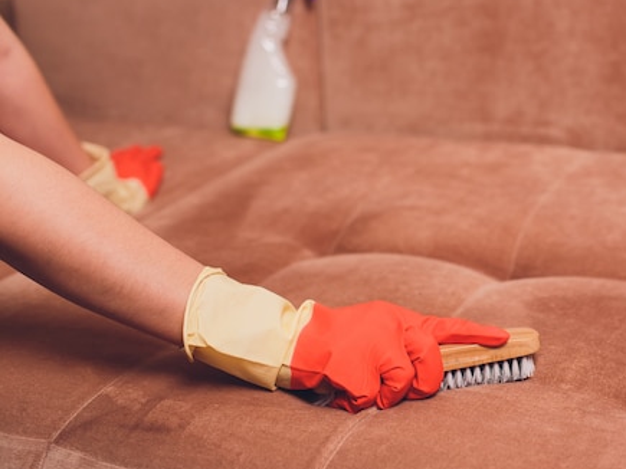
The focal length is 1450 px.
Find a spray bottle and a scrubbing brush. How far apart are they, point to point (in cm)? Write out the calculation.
Spray bottle: at (269, 53), depth ≈ 188.3 cm
Scrubbing brush: at (474, 366), depth ≈ 120.4 cm
Offset in the image plane ≈ 43.0 cm
Depth offset = 188.3 - 120.4 = 67.9 cm
Straight-line distance = √(offset in the image plane² + depth offset²) = √(43.0² + 67.9²) = 80.4 cm
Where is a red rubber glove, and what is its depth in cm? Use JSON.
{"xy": [377, 353], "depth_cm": 117.3}
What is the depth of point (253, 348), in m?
1.17
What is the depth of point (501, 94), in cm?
178.9
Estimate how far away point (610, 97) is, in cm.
172.0
